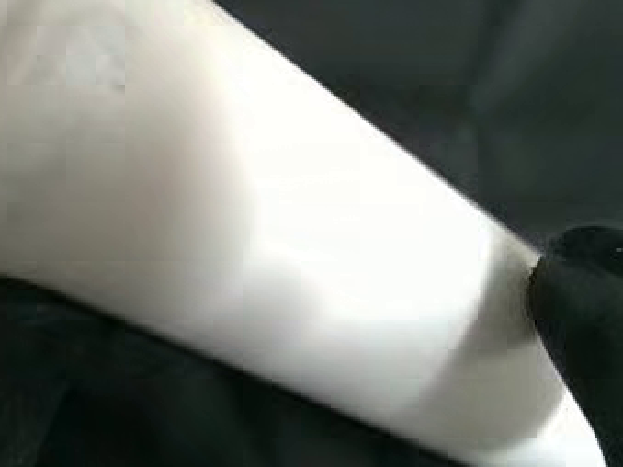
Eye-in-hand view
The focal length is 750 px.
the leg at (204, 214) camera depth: 0.072 m
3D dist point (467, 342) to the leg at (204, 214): 0.042 m
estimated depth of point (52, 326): 0.071 m
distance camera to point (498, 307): 0.097 m
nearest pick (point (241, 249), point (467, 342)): Point (241, 249)
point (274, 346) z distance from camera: 0.088 m
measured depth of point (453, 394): 0.100 m
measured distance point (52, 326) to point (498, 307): 0.056 m
